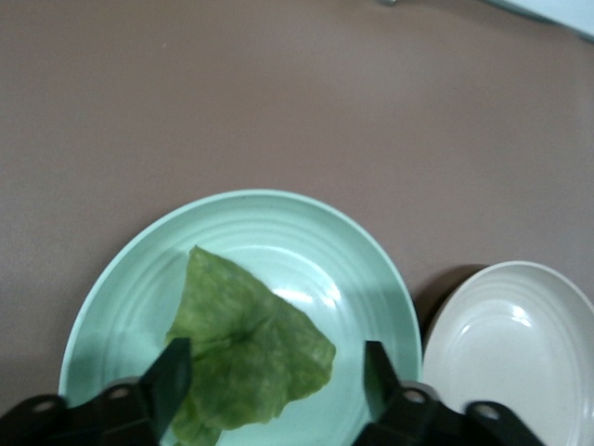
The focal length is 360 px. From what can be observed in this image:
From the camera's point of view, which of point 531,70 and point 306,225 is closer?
point 306,225

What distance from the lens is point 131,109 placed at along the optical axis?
0.712ft

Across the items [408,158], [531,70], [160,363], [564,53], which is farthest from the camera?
[564,53]

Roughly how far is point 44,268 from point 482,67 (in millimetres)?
376

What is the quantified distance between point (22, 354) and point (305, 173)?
0.190m

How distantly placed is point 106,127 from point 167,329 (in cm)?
12.3

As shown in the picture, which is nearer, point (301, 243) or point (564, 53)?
point (301, 243)

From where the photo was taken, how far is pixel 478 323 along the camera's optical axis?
0.910ft

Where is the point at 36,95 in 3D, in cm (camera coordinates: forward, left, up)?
(20.1, 14.8, 7.4)

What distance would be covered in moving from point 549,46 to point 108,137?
1.395 ft

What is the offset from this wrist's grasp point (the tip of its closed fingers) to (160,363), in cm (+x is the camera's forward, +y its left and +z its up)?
(-3.5, 4.0, 1.3)

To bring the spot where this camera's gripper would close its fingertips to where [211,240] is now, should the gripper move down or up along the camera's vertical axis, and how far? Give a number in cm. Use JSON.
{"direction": "up", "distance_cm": 5.5}

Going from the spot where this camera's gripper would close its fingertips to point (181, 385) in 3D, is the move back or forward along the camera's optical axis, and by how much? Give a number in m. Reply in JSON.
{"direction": "back", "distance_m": 0.020}

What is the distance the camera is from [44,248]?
0.191 m

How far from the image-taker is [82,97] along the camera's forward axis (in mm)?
209

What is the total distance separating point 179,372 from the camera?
141 mm

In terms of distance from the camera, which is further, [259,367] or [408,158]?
[408,158]

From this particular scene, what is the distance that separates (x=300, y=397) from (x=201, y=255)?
10.1 cm

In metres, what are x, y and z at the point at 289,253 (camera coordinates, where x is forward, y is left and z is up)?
(0.227, 0.007, -0.016)

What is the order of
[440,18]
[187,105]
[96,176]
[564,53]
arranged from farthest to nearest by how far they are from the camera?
[564,53] > [440,18] > [187,105] > [96,176]

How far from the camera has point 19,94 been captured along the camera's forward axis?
19.8 centimetres

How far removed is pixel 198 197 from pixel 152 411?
133 millimetres

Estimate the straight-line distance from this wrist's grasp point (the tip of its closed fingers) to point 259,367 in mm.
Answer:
40

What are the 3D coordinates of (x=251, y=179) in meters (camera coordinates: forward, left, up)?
(0.237, 0.032, 0.031)

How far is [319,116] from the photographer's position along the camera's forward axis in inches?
10.31

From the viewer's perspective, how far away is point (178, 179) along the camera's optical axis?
0.221 metres

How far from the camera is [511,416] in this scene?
0.326ft
